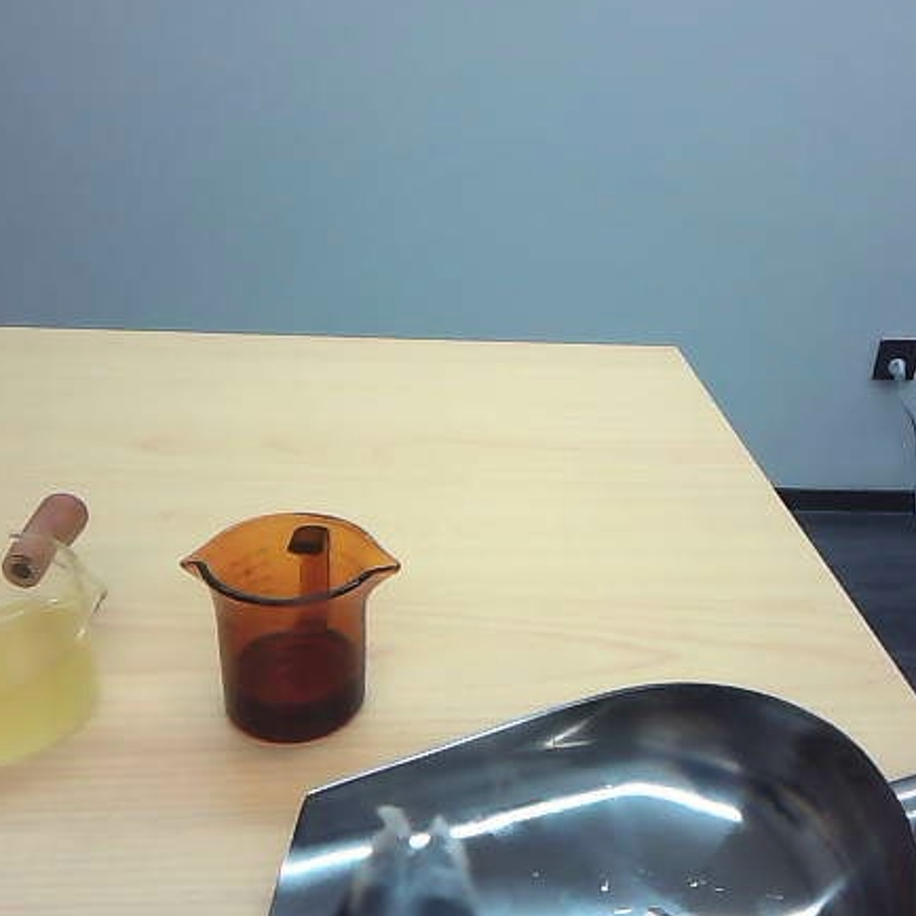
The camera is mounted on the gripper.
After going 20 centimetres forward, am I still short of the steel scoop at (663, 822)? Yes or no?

no

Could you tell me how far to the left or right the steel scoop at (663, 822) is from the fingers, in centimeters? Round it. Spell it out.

right by five centimetres

